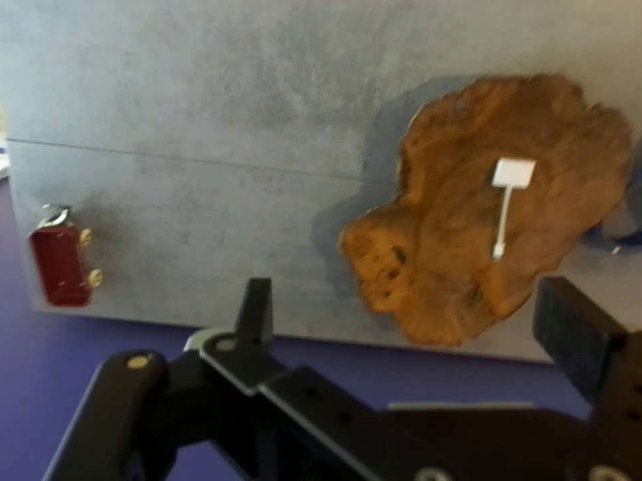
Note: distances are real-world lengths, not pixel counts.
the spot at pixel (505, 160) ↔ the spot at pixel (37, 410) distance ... 57.3 cm.
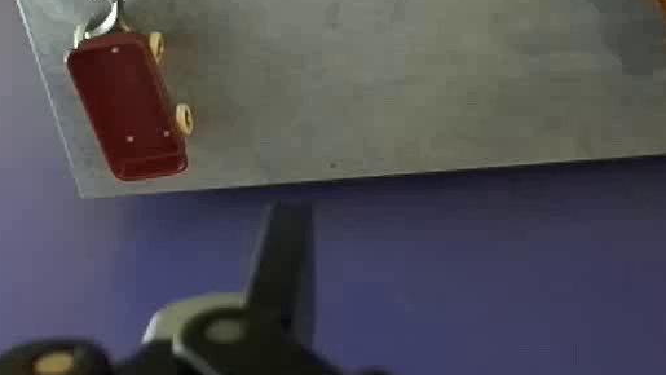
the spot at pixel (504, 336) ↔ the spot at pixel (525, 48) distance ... 18.7 cm.
